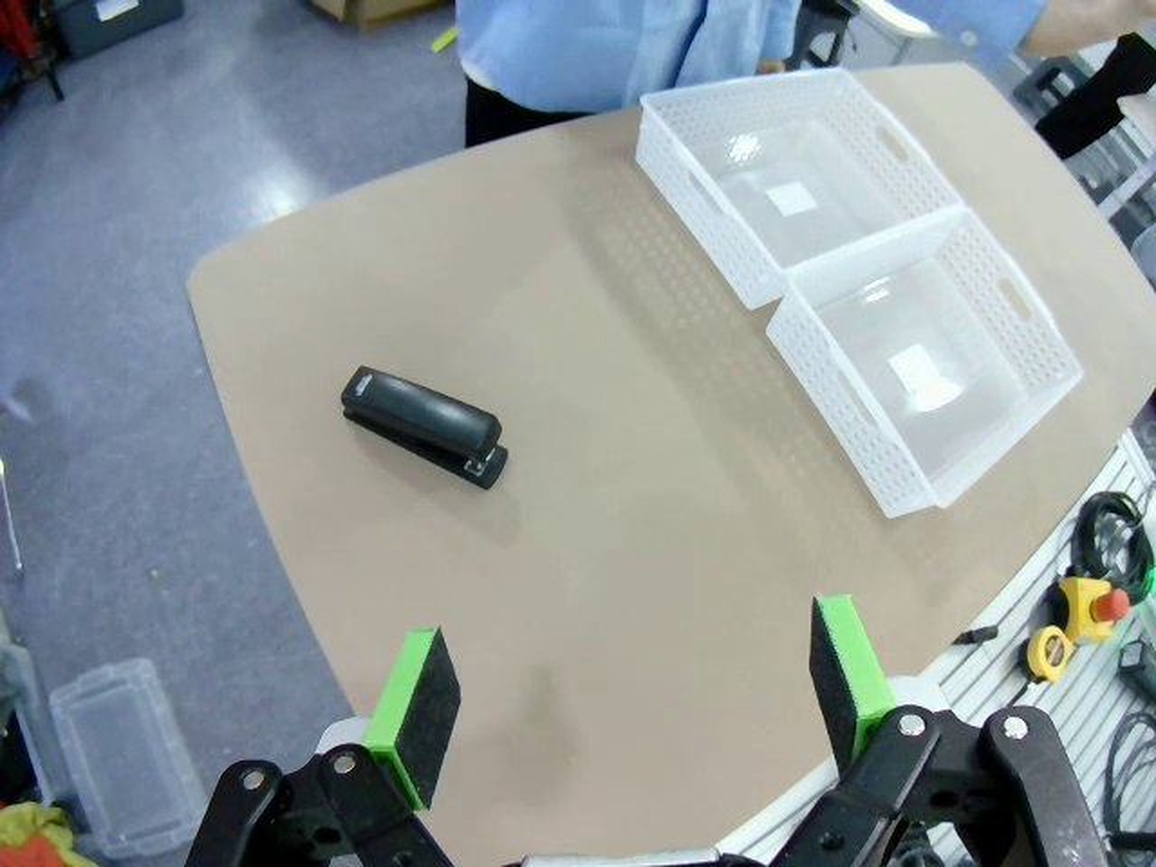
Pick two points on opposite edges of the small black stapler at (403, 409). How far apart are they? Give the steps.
Actual size ≈ 12.1 cm
Edge pixels: (348, 382), (505, 460)
Size in pixels = √((505 - 348)² + (460 - 382)²) = 175 px
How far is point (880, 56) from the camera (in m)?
2.01
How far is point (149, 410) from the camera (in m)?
1.34
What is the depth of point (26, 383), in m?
1.29
